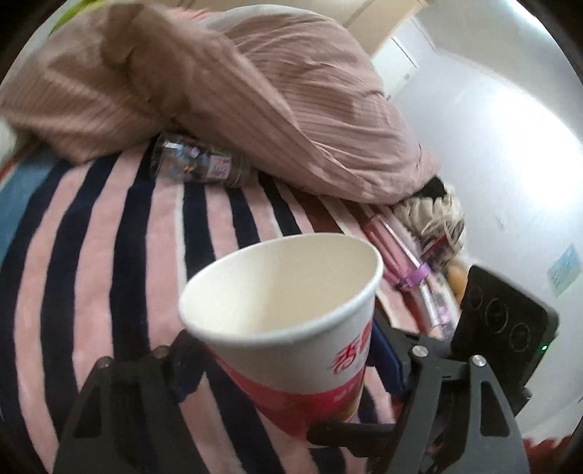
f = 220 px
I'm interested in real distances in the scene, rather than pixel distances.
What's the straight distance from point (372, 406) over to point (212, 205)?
about 0.319 metres
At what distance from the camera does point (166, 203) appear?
about 0.230 metres
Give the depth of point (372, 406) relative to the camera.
about 0.197 metres
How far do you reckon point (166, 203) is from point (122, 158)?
about 0.111 metres
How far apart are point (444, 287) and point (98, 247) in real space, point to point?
about 0.789 metres
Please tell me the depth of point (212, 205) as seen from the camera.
about 0.276 metres
